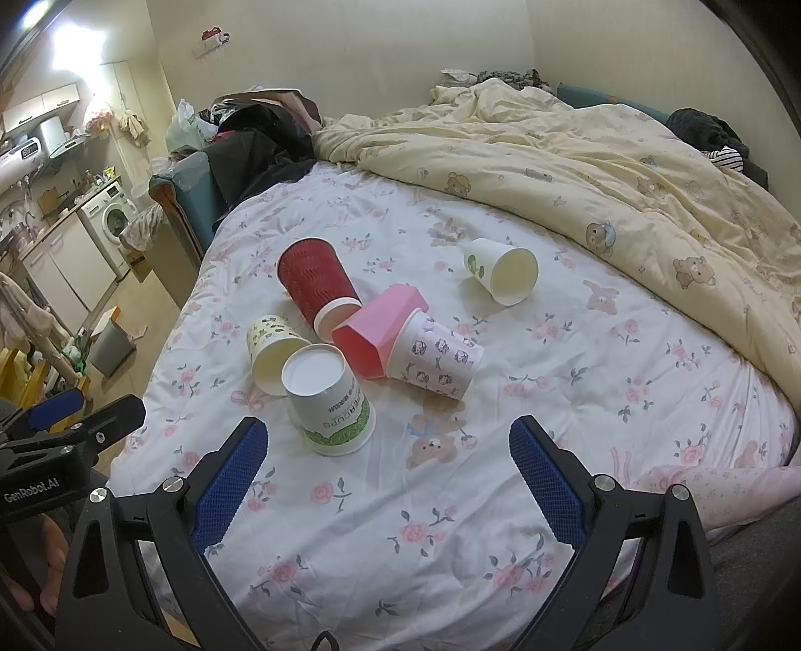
How wide is the small cup @ (332, 405), so I know how far to open the claw (cm)? 5.5 cm.
Ignore everything else; how wide is the pink cartoon-print cup @ (429, 355) (cm)? 7.1 cm.
What's farther from the viewpoint: the pink cartoon-print cup @ (429, 355) or the red ribbed cup @ (313, 274)? The red ribbed cup.
For this image, determine the depth of the small cup @ (332, 405). Measure in cm. 22.1 cm.
